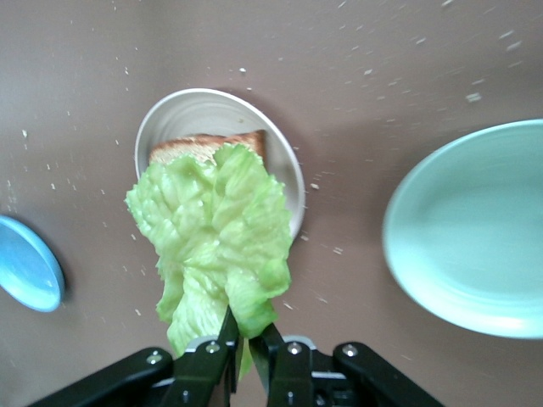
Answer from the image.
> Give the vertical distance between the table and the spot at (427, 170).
Its height is 0.9 inches.
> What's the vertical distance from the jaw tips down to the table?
The tips are 7.5 inches up.
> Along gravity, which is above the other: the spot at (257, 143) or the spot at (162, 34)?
It's the spot at (257, 143).
